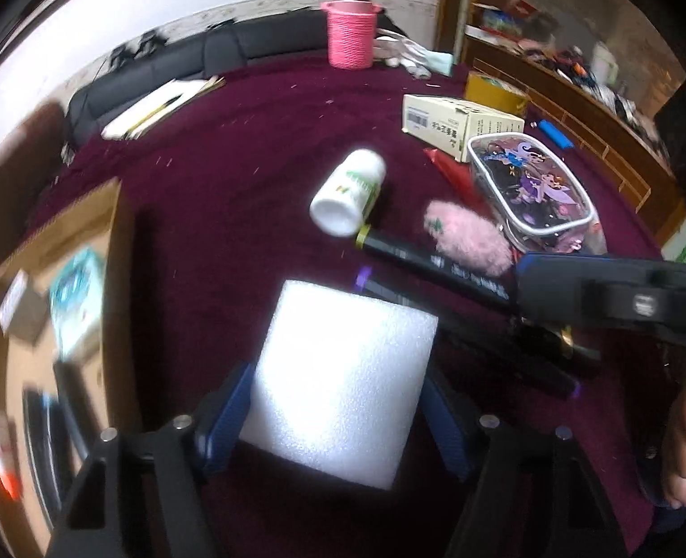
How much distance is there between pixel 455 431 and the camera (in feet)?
0.225

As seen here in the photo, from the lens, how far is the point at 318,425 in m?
0.096

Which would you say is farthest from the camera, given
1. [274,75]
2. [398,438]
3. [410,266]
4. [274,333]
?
[274,75]

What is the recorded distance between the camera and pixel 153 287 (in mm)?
147

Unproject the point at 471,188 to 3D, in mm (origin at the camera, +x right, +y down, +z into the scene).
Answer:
(94, -67, 179)

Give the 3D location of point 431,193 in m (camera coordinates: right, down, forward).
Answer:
(0.068, -0.066, 0.199)

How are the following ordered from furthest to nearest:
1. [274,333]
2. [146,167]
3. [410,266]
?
[146,167], [410,266], [274,333]

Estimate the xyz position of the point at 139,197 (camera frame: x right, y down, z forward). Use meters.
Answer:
(-0.190, -0.080, 0.199)

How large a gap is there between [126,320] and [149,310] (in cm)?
1.9

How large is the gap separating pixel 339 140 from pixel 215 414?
243 millimetres

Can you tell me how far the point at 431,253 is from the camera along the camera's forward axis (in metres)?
0.148

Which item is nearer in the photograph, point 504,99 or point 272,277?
point 272,277

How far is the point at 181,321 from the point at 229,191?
0.364 ft

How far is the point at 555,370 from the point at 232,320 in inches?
7.12

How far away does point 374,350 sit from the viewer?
0.109 metres

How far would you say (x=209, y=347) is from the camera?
129mm

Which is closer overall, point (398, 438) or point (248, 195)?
point (398, 438)

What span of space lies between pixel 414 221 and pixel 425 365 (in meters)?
0.107

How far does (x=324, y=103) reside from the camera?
0.292 meters

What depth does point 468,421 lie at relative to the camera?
0.230ft

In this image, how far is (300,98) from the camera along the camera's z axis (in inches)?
12.00

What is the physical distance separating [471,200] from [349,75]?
1.142ft
